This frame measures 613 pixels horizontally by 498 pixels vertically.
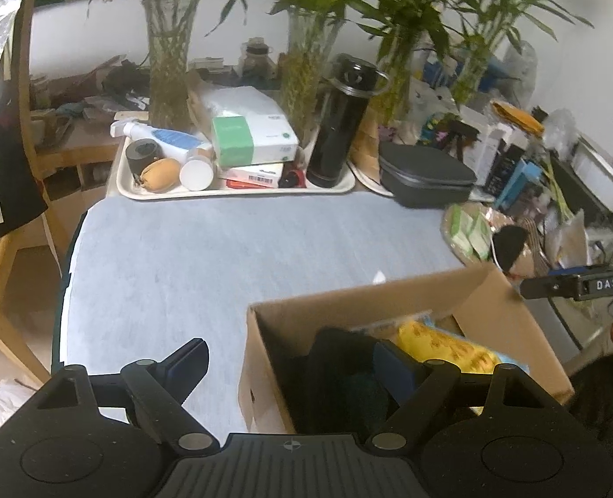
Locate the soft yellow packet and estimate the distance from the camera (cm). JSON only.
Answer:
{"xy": [443, 344], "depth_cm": 26.2}

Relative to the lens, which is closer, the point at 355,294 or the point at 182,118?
the point at 355,294

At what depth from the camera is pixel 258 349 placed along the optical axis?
0.19m

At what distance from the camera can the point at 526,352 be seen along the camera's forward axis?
267 mm

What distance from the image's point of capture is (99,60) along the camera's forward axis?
2.631 feet

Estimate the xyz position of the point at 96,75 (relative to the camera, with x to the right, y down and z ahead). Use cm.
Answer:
(-65.7, -56.9, 77.4)

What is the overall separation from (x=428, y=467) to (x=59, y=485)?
0.07m

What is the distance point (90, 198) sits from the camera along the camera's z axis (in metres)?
0.78

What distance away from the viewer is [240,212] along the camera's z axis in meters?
0.51

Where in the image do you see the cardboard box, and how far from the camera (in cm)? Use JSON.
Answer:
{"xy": [365, 295], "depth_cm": 24.4}

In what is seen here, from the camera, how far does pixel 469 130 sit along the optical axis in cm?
68.2

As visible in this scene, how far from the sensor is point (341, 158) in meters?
0.57

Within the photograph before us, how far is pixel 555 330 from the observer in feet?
1.68

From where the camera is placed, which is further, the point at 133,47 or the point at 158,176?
the point at 133,47

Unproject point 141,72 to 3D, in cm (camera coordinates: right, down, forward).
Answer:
(-43.7, -48.7, 70.6)

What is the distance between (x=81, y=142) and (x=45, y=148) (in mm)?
116

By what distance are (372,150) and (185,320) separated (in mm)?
462

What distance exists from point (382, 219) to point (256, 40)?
0.69m

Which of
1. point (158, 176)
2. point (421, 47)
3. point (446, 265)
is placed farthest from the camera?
point (421, 47)
